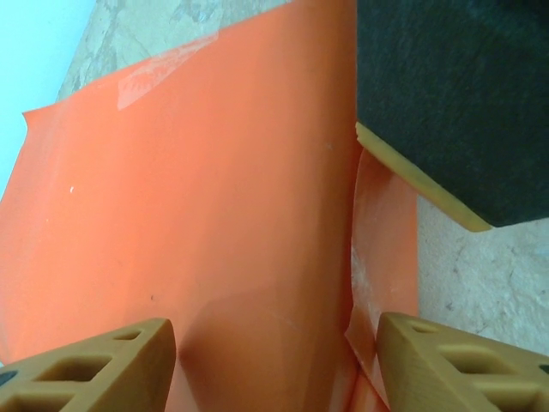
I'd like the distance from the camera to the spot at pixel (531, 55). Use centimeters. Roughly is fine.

4

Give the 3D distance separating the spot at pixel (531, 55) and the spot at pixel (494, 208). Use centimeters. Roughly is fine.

3

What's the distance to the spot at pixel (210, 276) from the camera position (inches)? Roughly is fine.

4

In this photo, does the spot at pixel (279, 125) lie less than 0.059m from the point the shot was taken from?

Nope.

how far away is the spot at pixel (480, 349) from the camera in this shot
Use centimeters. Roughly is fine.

7

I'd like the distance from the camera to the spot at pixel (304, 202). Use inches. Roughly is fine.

4

